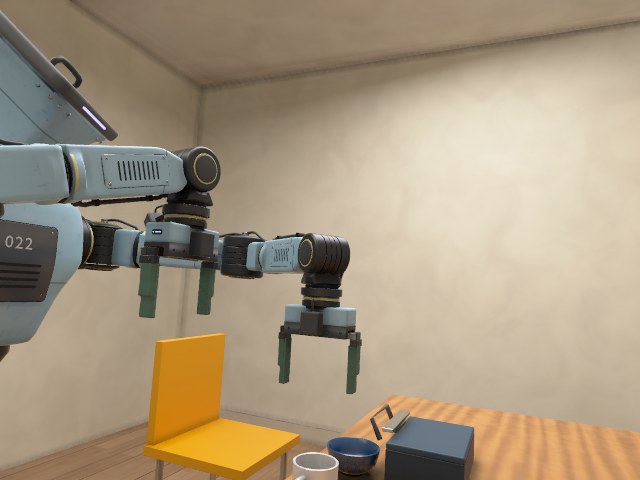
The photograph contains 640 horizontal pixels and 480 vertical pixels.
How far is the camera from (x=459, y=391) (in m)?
2.823

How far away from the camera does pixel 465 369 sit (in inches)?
111.19

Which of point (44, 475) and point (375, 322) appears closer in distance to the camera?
point (44, 475)

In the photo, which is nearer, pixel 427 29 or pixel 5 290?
pixel 5 290

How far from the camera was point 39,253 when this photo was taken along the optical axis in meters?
0.784

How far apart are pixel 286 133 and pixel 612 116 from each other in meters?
2.209

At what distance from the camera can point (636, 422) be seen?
2.445m

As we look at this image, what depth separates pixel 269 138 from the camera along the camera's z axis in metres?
3.619

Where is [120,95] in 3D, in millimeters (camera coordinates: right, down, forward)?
(-1413, -1024, 3158)

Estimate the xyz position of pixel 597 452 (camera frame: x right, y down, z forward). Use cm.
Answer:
(69.4, 53.2, 111.5)

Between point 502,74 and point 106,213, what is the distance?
9.273 feet

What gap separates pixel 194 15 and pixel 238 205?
1.413 m

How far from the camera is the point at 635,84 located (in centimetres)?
263.5

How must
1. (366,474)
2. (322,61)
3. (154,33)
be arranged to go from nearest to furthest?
1. (366,474)
2. (154,33)
3. (322,61)

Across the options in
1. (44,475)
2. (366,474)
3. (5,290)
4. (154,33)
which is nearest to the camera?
(5,290)

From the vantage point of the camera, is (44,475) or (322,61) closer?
(44,475)

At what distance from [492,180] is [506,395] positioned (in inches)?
52.96

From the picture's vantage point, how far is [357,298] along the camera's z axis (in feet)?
10.379

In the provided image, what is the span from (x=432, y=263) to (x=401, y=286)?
0.261m

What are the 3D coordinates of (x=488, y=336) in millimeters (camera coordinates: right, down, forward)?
(1056, 605, 2793)

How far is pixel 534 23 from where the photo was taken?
275.3 centimetres

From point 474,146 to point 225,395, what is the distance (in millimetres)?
2611

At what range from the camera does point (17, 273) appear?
29.66 inches
